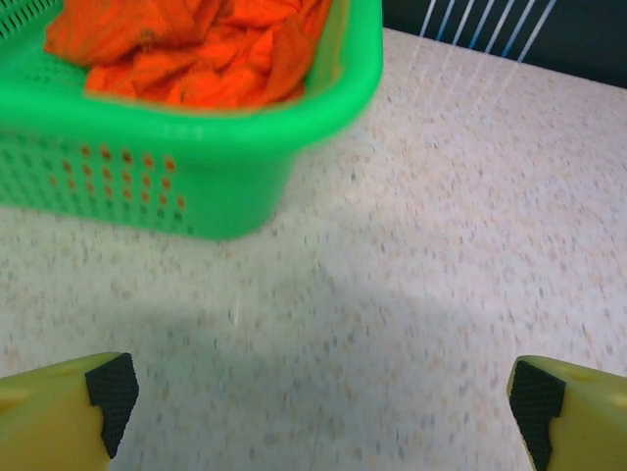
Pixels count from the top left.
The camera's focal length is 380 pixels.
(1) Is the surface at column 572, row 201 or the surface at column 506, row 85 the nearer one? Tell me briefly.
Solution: That's the surface at column 572, row 201.
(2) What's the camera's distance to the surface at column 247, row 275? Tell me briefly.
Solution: 18.8 cm, roughly.
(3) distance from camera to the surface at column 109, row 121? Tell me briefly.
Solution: Estimated at 10.1 cm.
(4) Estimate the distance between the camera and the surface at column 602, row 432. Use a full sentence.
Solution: The camera is 6.4 cm from the surface at column 602, row 432.
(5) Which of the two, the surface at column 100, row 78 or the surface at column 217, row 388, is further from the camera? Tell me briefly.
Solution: The surface at column 100, row 78 sits farther back.
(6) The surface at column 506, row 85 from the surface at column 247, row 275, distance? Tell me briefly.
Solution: Roughly 31.8 cm.
